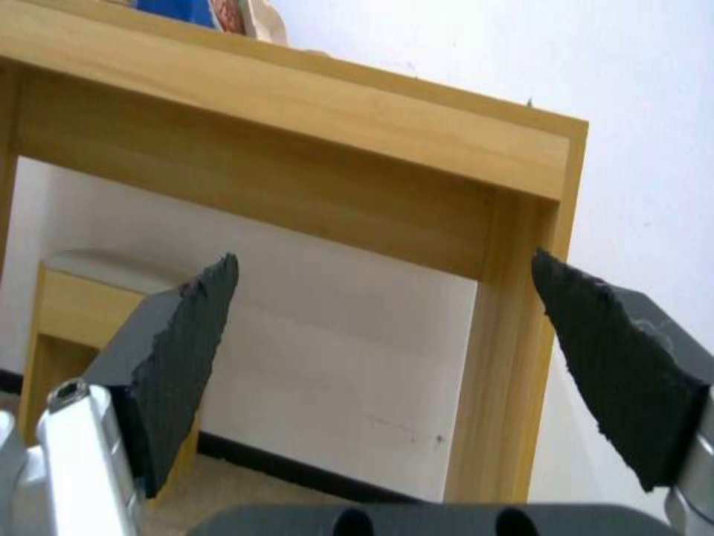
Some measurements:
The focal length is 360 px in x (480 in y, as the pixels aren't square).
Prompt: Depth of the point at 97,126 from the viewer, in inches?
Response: 41.1 in.

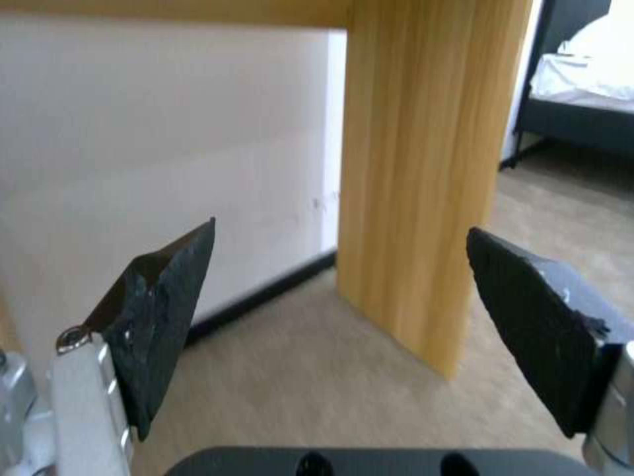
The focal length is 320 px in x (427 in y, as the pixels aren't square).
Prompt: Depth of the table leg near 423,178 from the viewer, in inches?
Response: 28.0 in.

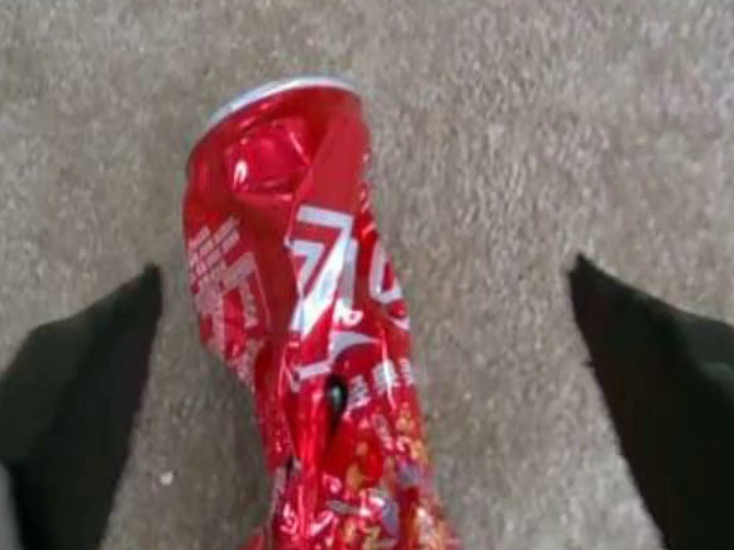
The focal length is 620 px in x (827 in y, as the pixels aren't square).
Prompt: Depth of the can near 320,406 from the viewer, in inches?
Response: 5.4 in.

